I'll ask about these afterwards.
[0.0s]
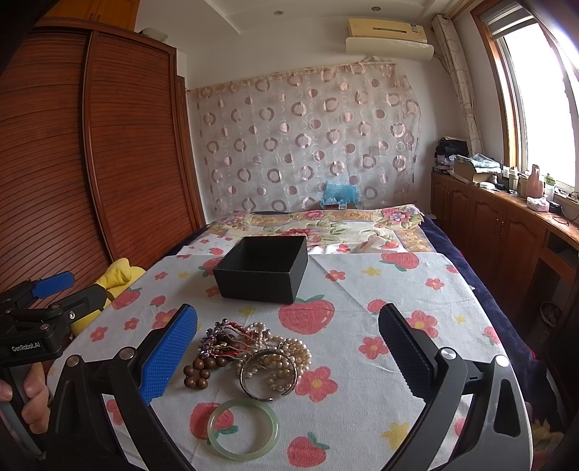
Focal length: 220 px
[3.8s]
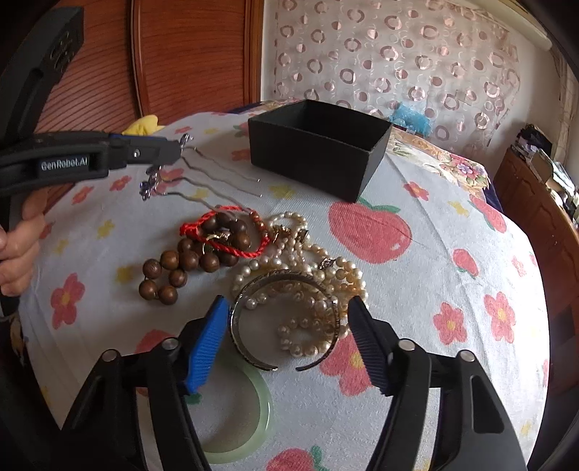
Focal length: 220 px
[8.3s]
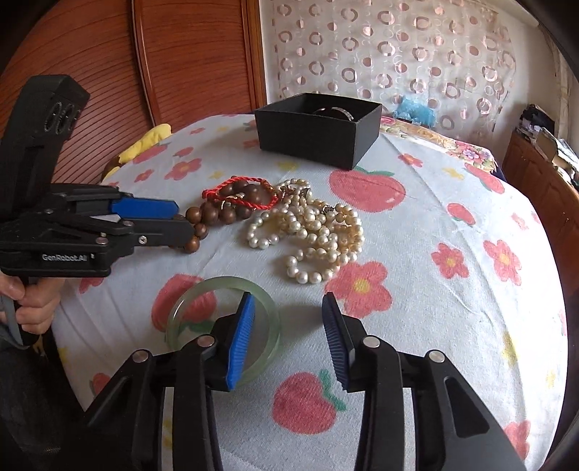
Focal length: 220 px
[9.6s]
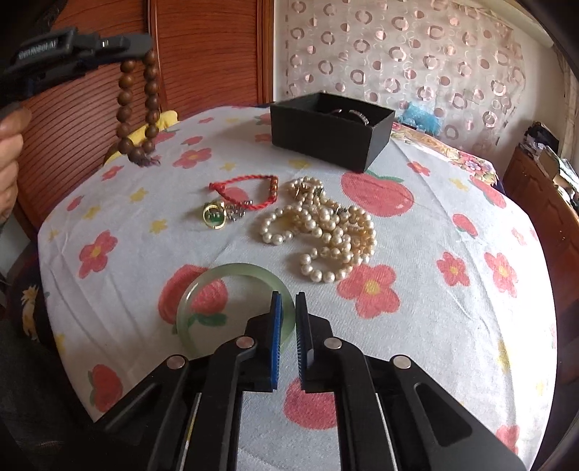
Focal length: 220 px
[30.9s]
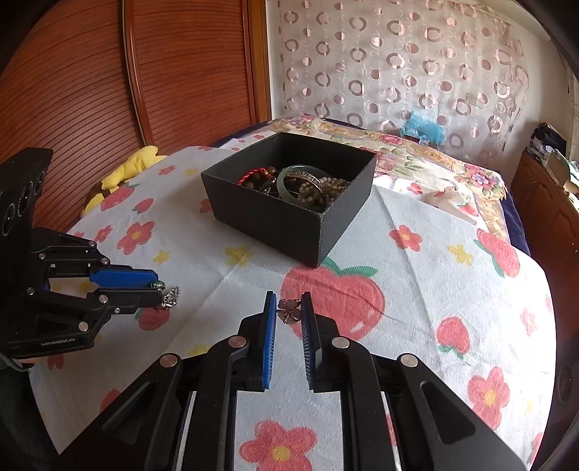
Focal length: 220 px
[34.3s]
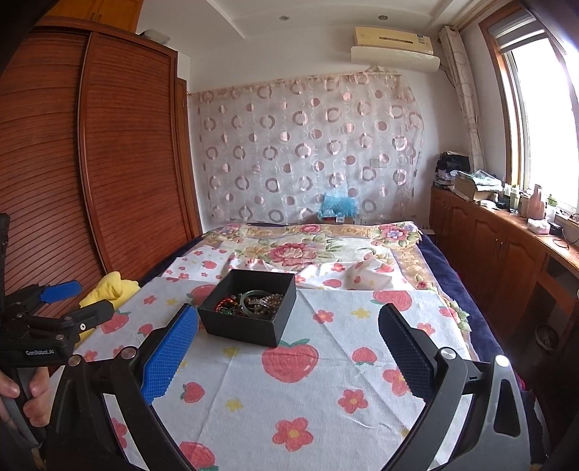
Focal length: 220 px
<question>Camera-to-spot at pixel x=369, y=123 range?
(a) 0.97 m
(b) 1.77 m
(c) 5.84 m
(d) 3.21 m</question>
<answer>b</answer>
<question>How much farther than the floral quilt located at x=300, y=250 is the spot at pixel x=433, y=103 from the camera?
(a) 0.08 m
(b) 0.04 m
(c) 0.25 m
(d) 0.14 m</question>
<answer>c</answer>
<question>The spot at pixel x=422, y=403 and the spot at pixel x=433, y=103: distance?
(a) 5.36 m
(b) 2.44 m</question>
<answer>b</answer>
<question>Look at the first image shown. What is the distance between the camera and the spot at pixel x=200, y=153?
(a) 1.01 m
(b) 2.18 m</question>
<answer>b</answer>
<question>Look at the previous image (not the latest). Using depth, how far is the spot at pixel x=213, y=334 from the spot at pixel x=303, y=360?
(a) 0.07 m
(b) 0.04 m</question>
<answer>a</answer>
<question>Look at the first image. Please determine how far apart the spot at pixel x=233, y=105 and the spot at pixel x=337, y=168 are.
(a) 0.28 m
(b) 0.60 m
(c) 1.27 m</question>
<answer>c</answer>
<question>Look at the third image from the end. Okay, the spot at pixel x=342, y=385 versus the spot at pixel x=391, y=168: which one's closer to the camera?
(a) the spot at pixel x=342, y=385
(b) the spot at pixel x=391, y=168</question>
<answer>a</answer>
